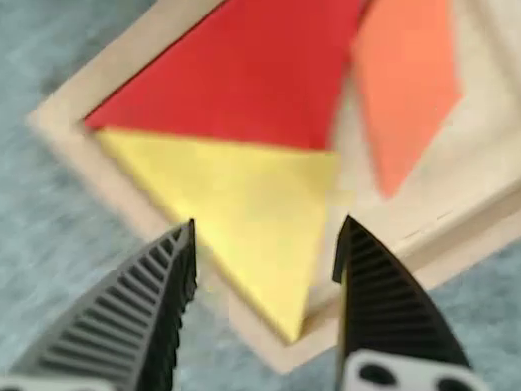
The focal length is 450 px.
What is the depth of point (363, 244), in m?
0.110
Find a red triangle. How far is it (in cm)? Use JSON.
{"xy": [255, 65], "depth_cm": 12.1}
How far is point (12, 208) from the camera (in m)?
0.142
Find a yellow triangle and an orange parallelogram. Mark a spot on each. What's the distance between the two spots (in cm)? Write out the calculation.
Yellow triangle: pixel (245, 205), depth ≈ 13.5 cm
Orange parallelogram: pixel (405, 65), depth ≈ 12.6 cm
Difference in the image plane ≈ 5.9 cm
Depth difference = 13.5 − 12.6 = 0.9 cm
Total distance = √(difference in the image plane² + depth difference²) = √(5.9² + 0.9²) = 6.0 cm
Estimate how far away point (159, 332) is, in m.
0.090
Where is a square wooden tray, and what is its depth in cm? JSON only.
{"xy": [50, 125], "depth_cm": 12.7}
